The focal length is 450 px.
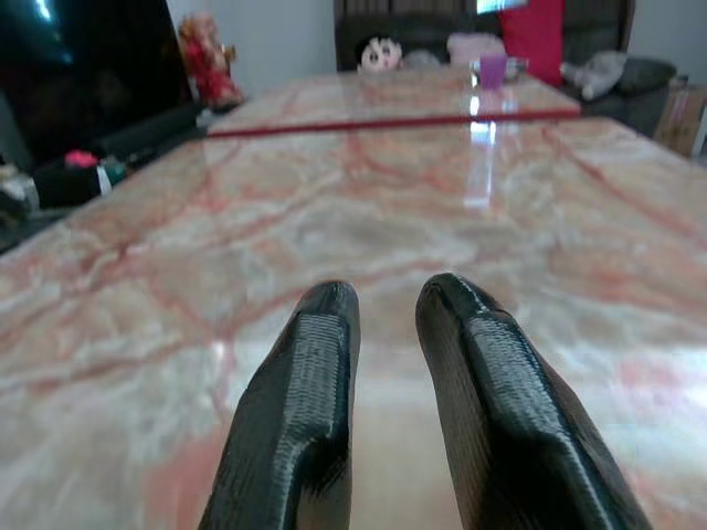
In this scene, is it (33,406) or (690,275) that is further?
(690,275)

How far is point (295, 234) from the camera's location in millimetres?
511

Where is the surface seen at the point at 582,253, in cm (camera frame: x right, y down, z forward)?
(21.4, -1.2, 41.8)

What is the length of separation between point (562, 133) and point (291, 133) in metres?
0.532

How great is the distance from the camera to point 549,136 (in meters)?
0.777

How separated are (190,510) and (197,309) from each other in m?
0.193

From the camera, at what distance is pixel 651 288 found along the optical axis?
0.362 m

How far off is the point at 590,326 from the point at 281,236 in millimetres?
324

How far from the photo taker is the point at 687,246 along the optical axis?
415mm

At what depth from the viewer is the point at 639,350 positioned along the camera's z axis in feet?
0.986

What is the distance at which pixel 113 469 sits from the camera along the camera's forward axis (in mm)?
260

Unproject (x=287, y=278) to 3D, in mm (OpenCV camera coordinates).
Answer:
(-64, 12, 426)

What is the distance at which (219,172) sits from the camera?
75.4cm

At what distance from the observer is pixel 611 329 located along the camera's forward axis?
0.322m

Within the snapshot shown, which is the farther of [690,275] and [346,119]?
[346,119]

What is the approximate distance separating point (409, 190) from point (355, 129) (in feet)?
1.271

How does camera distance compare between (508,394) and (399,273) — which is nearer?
(508,394)

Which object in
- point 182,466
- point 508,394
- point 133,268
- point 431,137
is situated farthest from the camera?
point 431,137

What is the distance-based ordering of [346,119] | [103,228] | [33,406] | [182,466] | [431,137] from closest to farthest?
[182,466] → [33,406] → [103,228] → [431,137] → [346,119]

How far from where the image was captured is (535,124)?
2.836 ft

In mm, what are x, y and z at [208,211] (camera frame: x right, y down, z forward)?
(-197, -73, 599)

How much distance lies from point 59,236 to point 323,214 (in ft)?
1.123

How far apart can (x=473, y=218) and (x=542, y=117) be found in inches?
20.95
